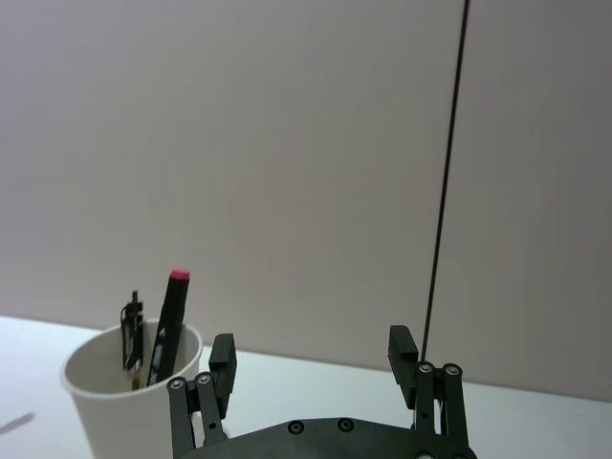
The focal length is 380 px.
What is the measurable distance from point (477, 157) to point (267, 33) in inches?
8.64

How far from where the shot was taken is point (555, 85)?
0.994ft

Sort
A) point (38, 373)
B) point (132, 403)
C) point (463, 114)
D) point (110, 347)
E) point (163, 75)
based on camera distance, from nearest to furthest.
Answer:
1. point (132, 403)
2. point (110, 347)
3. point (463, 114)
4. point (163, 75)
5. point (38, 373)

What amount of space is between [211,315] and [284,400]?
0.454 ft

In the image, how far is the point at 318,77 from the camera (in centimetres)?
34.2

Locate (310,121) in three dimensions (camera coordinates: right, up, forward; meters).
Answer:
(0.005, 0.102, 0.357)

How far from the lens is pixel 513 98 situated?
312mm

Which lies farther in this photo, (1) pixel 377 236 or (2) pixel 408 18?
(1) pixel 377 236

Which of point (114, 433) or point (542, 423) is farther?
point (542, 423)

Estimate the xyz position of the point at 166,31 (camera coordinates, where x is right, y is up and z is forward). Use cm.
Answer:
(-13.2, 19.1, 35.9)

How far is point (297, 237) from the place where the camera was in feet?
1.307

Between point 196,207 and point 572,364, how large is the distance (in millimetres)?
420

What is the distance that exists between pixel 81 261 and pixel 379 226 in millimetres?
375

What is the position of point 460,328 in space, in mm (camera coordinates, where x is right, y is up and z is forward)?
(161, -102, 387)

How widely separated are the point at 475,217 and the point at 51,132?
46.5 centimetres

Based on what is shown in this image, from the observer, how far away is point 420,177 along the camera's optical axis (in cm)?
35.0

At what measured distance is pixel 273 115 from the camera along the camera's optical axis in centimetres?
36.3

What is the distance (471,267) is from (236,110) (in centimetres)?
27.6

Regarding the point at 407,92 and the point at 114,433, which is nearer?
the point at 114,433

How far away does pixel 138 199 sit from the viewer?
0.428m

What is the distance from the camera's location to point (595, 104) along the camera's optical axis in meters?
0.301

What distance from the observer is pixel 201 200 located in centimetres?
41.1

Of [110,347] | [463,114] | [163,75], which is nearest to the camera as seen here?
[110,347]
